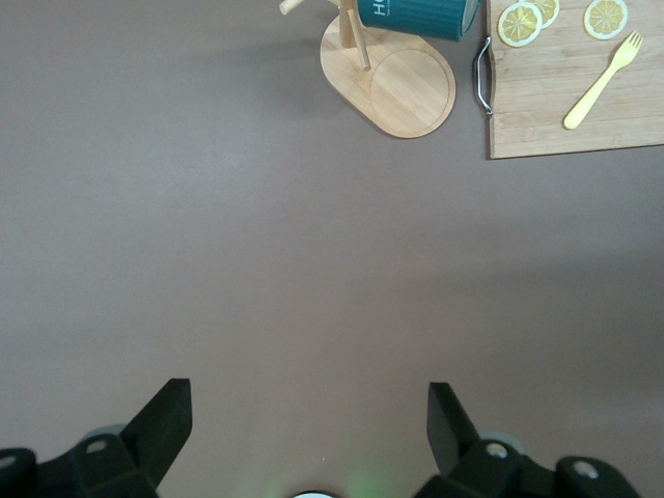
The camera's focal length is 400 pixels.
- the cup seen at x=420, y=16/the rack seen at x=399, y=89 farther from lens: rack
- camera range to pixel x=213, y=63 (centimetres): 60.3
- range pixel x=16, y=343 to the cup seen at x=420, y=16 (centimetres): 78.4
